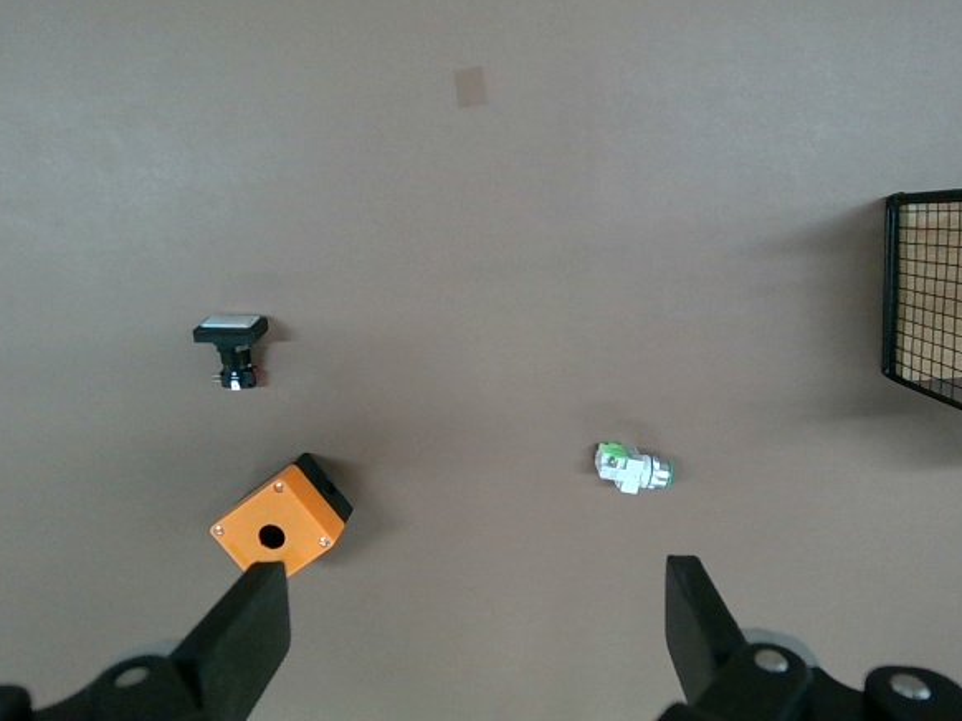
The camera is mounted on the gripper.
Determine how far the end effector tips are from the black-bodied white-capped button @ (232, 344). (in millimeters) Number only. -> 429
